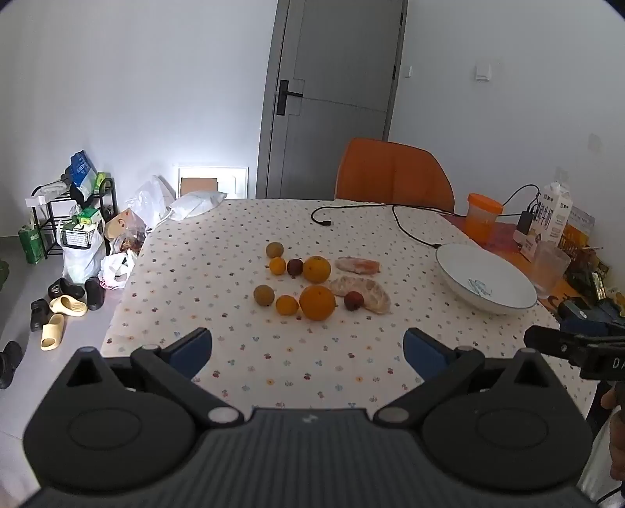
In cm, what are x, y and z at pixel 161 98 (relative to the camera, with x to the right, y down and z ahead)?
(-92.4, -101.0, 142.9)

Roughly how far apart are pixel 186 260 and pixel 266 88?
1.572 metres

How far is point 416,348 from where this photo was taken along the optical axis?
4.64 inches

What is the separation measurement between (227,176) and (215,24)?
1.043 metres

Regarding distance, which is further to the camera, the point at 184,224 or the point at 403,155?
the point at 403,155

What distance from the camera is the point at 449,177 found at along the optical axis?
54.10 inches

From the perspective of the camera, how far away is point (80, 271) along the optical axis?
1.332 metres

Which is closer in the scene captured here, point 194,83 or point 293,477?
point 293,477

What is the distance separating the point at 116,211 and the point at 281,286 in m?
1.881

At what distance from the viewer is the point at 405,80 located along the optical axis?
5.324 ft

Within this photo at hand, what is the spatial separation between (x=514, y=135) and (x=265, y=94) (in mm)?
1419

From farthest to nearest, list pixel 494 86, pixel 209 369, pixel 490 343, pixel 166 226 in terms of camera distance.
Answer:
pixel 494 86, pixel 166 226, pixel 490 343, pixel 209 369

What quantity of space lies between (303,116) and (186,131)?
0.760 metres

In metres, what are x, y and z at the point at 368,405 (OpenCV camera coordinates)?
(0.057, 0.138, 0.252)

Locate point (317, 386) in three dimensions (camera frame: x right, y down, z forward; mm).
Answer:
(8, 122, 267)

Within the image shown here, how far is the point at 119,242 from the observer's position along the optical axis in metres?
1.511

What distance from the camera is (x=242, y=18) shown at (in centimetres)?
128.4

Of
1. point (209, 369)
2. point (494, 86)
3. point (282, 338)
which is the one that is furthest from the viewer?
point (494, 86)

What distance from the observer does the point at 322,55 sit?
1.529 metres

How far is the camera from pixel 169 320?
12.28 inches

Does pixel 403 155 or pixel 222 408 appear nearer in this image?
pixel 222 408

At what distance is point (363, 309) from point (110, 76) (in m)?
1.999

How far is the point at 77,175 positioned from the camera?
51.19 inches
